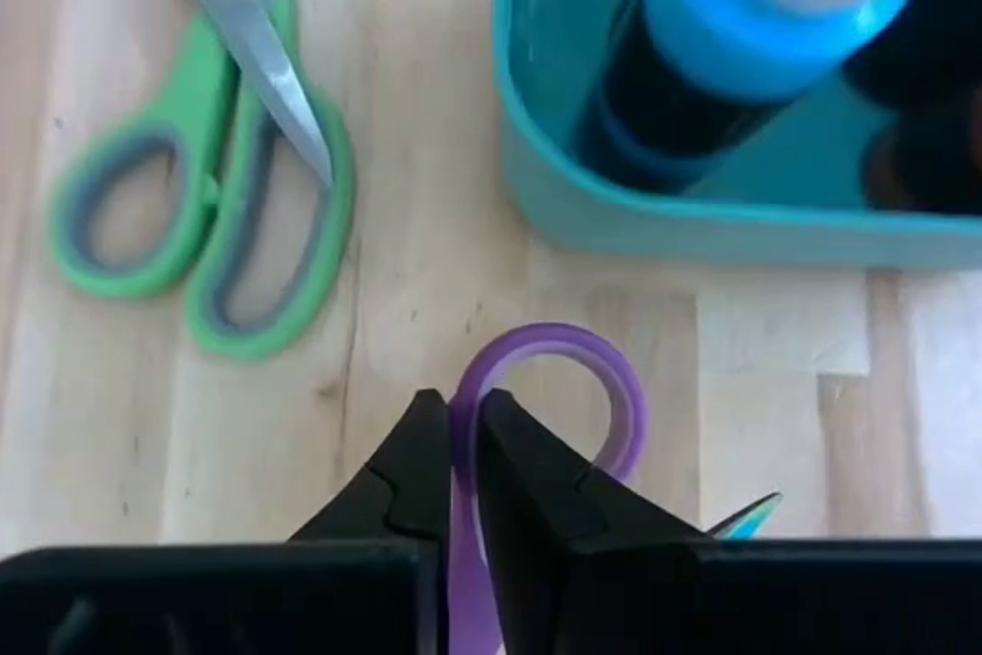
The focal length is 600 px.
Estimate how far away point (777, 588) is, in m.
0.035
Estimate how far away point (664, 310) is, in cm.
15.2
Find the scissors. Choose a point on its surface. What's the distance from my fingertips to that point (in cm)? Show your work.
Where the fingertips would meet: pixel (473, 424), depth ≈ 10.9 cm
Scissors: pixel (211, 102), depth ≈ 15.3 cm
Forward = object depth - fingertip depth = 15.3 - 10.9 = 4.4 cm
Right of the fingertips ≈ -6.3 cm
Down from the fingertips ≈ -7.5 cm
Total distance = sqrt(forward^2 + right^2 + down^2) = sqrt(4.4^2 + (-6.3)^2 + (-7.5)^2) = 10.7 cm
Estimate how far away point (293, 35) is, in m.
0.160
